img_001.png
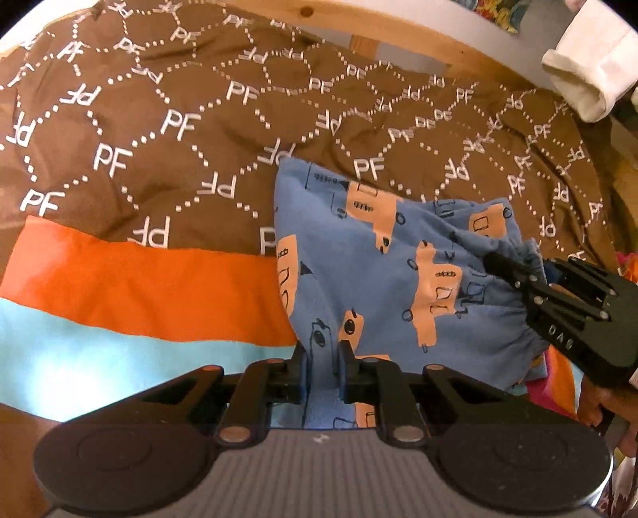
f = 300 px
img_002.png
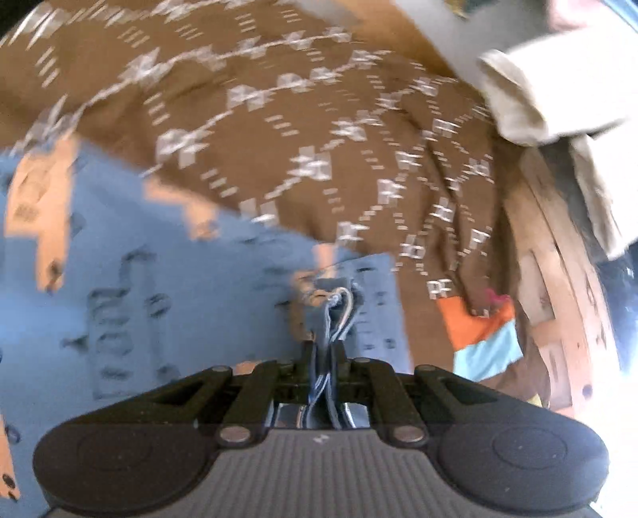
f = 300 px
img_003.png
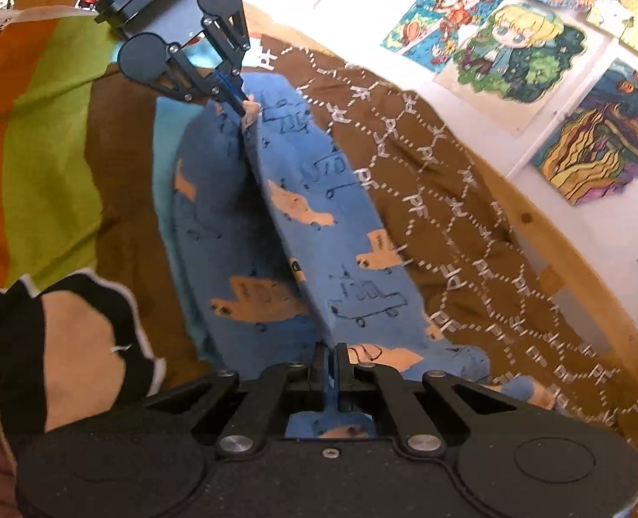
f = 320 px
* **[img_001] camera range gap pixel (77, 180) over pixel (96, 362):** 2.3 centimetres
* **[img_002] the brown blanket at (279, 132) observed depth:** 21.2 centimetres
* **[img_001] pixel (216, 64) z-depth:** 25.7 centimetres
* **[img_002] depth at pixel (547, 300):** 45.6 centimetres
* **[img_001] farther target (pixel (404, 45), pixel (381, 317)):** pixel (404, 45)
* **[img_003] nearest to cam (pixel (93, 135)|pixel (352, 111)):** pixel (93, 135)
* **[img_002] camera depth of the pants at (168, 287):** 14.7 centimetres
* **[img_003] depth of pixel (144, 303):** 16.6 centimetres
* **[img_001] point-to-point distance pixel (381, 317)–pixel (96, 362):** 18.7 centimetres
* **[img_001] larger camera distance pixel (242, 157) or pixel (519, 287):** pixel (242, 157)
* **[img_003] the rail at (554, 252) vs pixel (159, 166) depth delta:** 20.5 centimetres
